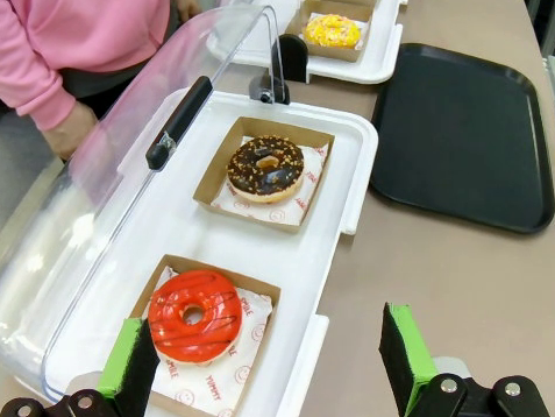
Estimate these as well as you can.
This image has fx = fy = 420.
From the viewpoint of this photo, the surface at 462,210 is nineteen inches away.
Of the surface at 429,15 and the surface at 552,225, the one sitting further away is the surface at 429,15.
Seen from the camera, the surface at 240,104 lies at a depth of twenty-two inches.
distance from the surface at 255,223 to the surface at 429,15 is roughly twenty-three inches
The surface at 216,171 appears at a camera distance of twenty inches.
The image puts the surface at 90,9 at a depth of twenty inches.
